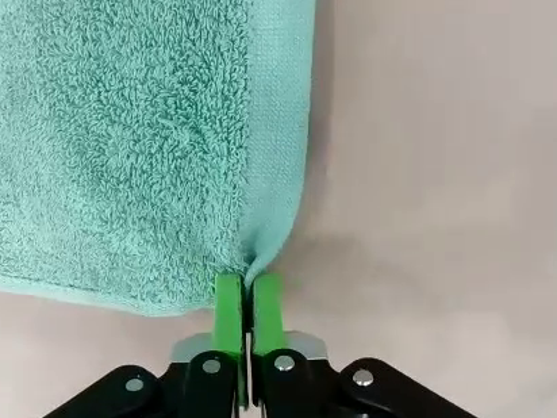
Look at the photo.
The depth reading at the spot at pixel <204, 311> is 7 in.
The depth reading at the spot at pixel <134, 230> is 6 in.
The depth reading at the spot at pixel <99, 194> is 6 in.
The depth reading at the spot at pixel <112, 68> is 5 in.
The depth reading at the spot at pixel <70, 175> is 6 in.
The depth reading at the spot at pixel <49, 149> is 6 in.
